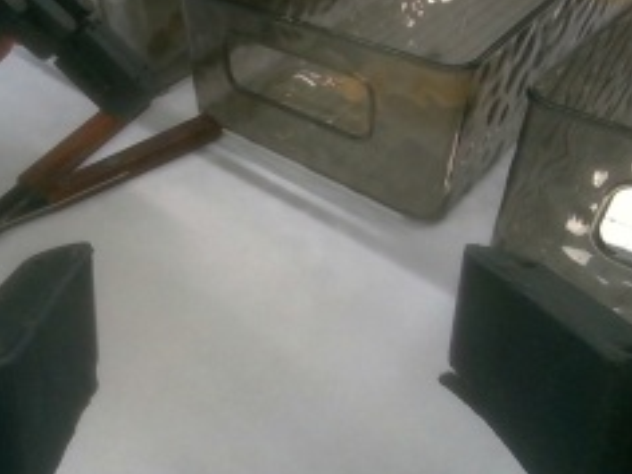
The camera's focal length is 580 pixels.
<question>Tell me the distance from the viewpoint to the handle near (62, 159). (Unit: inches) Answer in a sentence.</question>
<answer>The camera sees the handle near (62, 159) at a depth of 11.2 inches.</answer>
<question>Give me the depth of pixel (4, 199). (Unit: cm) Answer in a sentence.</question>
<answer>The depth of pixel (4, 199) is 26.3 centimeters.</answer>
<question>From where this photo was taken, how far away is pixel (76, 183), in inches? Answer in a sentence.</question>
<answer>The z-distance from the camera to pixel (76, 183) is 10.7 inches.</answer>
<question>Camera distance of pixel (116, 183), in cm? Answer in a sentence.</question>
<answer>Pixel (116, 183) has a depth from the camera of 28.3 centimeters.</answer>
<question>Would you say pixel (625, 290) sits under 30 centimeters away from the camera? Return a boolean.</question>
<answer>True</answer>
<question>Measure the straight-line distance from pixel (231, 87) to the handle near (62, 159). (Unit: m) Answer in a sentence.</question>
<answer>The distance of pixel (231, 87) from the handle near (62, 159) is about 0.094 meters.</answer>
